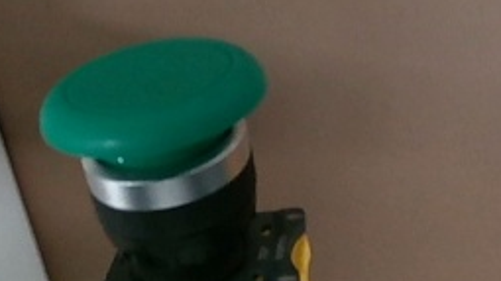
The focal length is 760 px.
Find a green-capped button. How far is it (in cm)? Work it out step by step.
Pixel: (148, 109)
Endpoints: (45, 137), (264, 82)
Size in pixels = √((264 - 45)² + (137 - 82)²) = 226 px
Physical size ≈ 3.7 cm
Depth = focal length × physical size / size in pixels = 760 × 3.7 / 226 = 12.4 cm
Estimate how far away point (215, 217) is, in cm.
12.3
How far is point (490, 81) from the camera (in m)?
0.351
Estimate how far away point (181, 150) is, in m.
0.120
